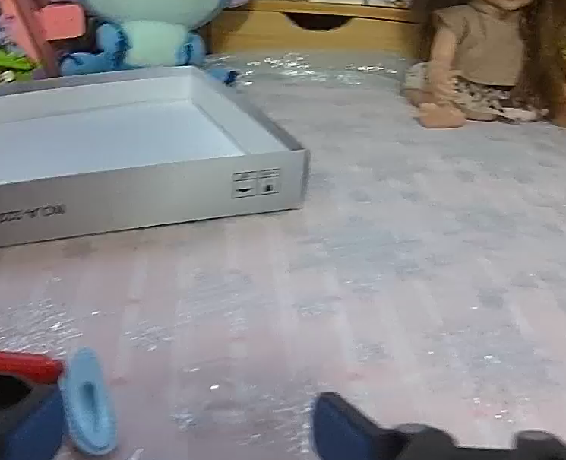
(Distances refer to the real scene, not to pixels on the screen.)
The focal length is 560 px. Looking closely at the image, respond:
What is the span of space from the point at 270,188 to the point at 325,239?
4.1 cm

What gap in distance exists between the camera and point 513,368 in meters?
0.22

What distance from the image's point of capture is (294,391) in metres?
0.20

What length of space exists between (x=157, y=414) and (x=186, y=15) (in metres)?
0.40

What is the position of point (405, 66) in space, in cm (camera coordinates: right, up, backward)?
(14.1, 18.3, -61.4)

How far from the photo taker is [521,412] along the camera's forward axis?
0.20 metres

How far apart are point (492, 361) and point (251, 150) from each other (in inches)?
8.94

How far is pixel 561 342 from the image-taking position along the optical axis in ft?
0.77

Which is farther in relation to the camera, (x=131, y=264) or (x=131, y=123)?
(x=131, y=123)

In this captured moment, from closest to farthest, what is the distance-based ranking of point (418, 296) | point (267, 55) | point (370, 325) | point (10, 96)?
point (370, 325) → point (418, 296) → point (10, 96) → point (267, 55)

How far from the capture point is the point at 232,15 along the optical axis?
0.58m

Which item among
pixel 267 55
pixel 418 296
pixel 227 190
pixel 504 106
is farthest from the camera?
pixel 267 55

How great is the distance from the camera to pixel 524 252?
0.999 feet

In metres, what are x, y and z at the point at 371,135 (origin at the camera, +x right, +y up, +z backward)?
(0.072, 0.076, -0.451)

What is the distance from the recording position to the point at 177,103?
477 millimetres

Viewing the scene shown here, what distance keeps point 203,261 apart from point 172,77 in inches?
9.75

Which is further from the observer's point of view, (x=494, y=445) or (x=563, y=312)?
(x=563, y=312)

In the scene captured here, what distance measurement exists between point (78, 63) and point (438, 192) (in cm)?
32.1

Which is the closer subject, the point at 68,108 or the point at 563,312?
the point at 563,312

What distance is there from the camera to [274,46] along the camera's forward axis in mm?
594

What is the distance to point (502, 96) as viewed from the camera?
0.54 m

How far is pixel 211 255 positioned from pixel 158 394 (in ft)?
0.31

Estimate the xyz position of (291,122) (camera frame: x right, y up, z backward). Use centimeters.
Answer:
(0.8, 8.9, -46.7)
